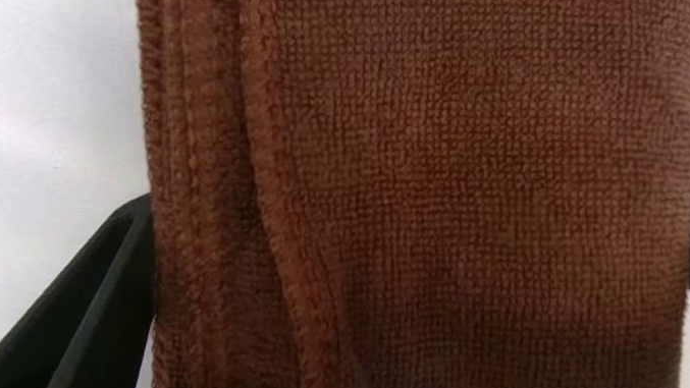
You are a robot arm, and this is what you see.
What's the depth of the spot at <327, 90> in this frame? 9.3 cm
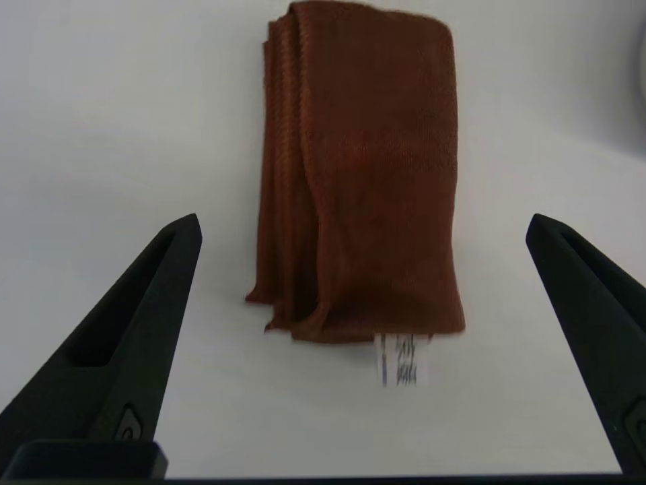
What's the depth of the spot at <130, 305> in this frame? 8.7 cm
